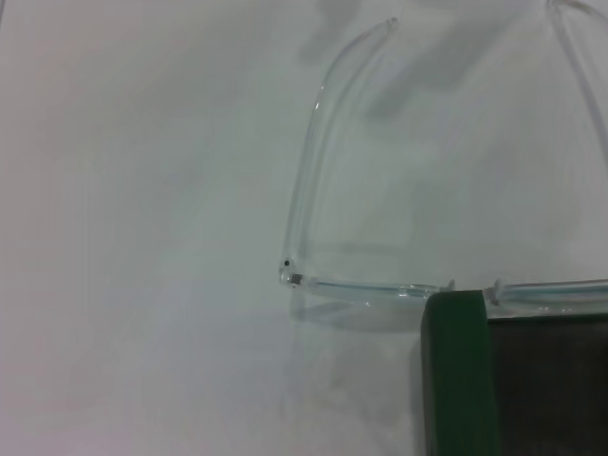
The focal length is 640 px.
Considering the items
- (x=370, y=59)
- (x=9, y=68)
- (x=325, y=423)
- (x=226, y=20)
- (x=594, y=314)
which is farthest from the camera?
(x=9, y=68)

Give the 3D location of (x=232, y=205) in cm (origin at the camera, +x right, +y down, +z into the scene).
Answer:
(-3.7, -1.2, 32.6)

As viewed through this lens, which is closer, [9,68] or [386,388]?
[386,388]

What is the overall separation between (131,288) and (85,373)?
0.162ft

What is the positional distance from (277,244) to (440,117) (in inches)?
3.80

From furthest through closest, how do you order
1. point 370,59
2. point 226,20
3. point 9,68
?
point 9,68 > point 226,20 > point 370,59

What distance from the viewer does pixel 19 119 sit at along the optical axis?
16.14 inches

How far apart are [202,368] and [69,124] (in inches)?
7.18

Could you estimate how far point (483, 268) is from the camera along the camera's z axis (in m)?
0.27

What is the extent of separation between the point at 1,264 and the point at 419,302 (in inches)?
9.89

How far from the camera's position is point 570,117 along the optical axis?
269 millimetres

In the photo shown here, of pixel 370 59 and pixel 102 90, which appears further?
pixel 102 90

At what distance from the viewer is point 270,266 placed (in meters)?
0.31

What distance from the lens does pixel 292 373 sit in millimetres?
287

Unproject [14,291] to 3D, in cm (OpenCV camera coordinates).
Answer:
(-16.7, 3.6, 36.8)

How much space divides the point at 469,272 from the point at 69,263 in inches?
8.65

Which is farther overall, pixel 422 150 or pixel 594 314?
pixel 422 150

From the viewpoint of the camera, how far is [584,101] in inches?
10.59

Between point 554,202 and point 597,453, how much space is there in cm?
9.6

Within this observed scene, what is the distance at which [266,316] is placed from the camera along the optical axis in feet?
0.98

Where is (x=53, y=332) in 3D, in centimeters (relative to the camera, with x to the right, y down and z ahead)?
(-13.6, 5.7, 34.8)

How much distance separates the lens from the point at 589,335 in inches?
9.37

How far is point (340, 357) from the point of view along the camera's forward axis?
28.0cm
